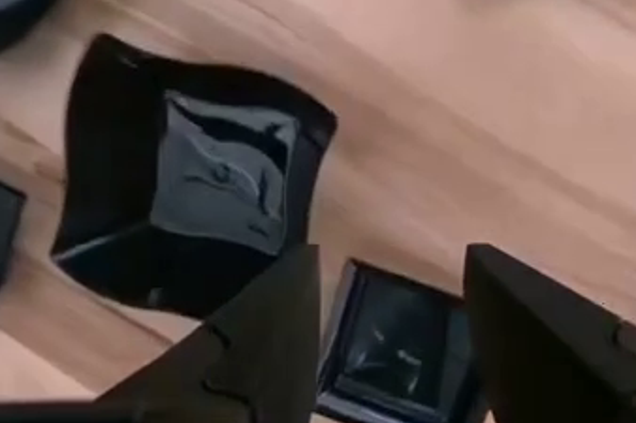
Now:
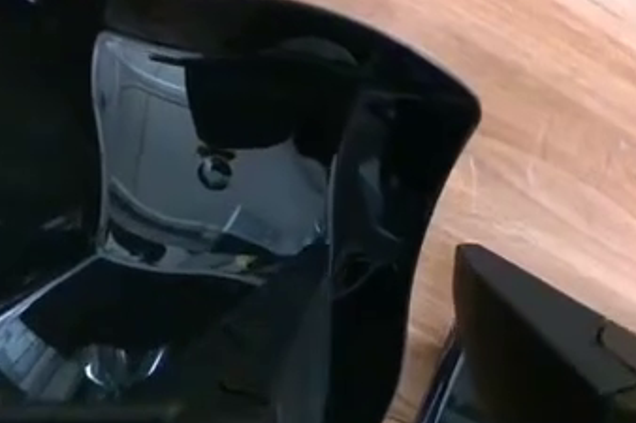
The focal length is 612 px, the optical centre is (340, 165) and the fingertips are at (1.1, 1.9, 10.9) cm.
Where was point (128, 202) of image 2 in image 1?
[171, 190]
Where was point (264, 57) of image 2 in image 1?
[243, 102]
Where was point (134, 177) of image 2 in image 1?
[177, 175]
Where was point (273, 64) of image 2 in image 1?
[245, 101]
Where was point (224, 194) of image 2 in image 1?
[224, 179]
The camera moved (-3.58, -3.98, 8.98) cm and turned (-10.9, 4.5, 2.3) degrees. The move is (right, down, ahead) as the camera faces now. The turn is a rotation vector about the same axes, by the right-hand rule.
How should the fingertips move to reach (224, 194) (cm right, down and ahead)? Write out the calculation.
In image 1: (224, 179)
Lens distortion: small
Corrected for the turn = (224, 179) rotated by (10.9, -4.5, -2.3) degrees = (170, 67)
Disparity in y = 67 - 194 = -127 px
Pixels from centre = 67 - 165 = -98 px
Depth = (focal length × move down - pixels from centre × move ahead) / disparity = (612 × (-3.98) - (-98) × 8.98) / (-127) = (-2435.76 - (-880.04)) / (-127) = -1555.72 / (-127) = 12.2 cm
Right of the camera = (x - centre x) × depth / focal length = (224 - 340) × 12.2 / 612 = -2.3 cm
Down from the camera = (y - centre y) × depth / focal length = (194 - 165) × 12.2 / 612 = 0.6 cm
From the fingertips = (right, down, depth) - fingertips = (-2.3, 0.6, 12.2) - (1.1, 1.9, 10.9) = (-3.4, -1.3, 1.3) cm
Between the fingers? no
